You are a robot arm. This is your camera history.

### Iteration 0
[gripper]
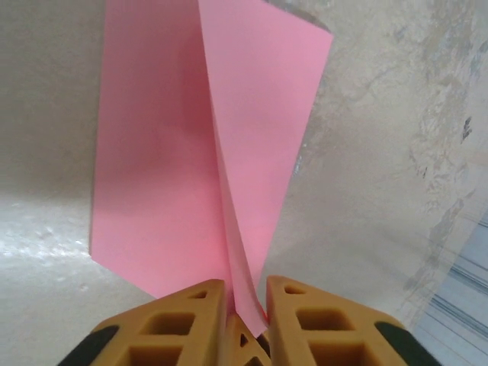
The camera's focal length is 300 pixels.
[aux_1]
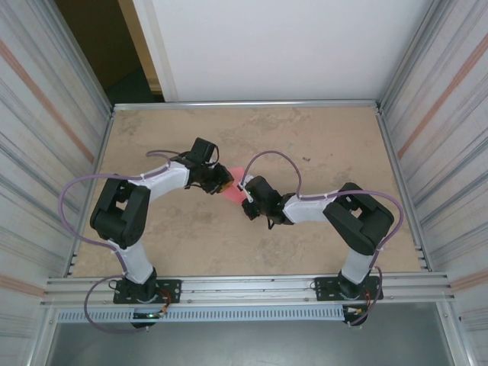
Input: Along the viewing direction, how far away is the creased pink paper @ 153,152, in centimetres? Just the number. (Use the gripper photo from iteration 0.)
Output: 11

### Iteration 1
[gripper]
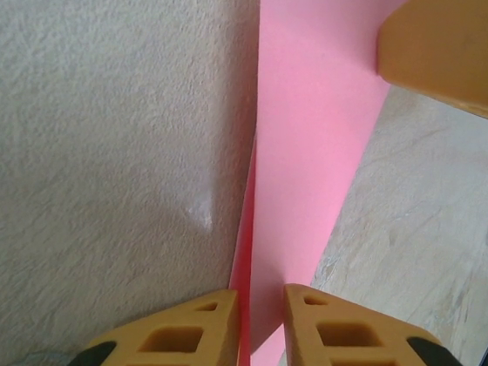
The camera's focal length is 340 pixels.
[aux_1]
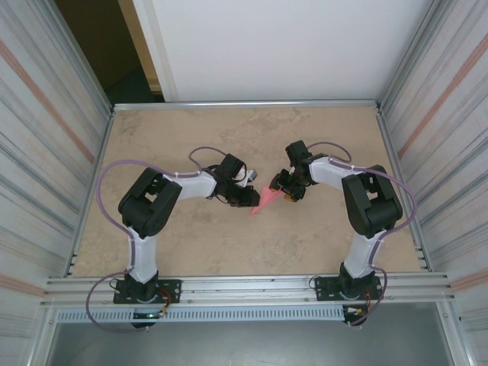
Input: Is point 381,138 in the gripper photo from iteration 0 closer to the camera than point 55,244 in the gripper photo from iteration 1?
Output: no
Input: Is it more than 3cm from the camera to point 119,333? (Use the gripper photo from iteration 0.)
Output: yes
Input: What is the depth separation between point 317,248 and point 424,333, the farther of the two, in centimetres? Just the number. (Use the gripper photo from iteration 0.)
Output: 39
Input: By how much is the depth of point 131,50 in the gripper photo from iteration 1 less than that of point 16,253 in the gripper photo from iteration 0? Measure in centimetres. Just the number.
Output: 3
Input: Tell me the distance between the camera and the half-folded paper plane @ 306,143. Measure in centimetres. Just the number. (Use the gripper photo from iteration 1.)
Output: 9
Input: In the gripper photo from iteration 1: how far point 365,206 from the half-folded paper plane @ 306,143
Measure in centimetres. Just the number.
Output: 5
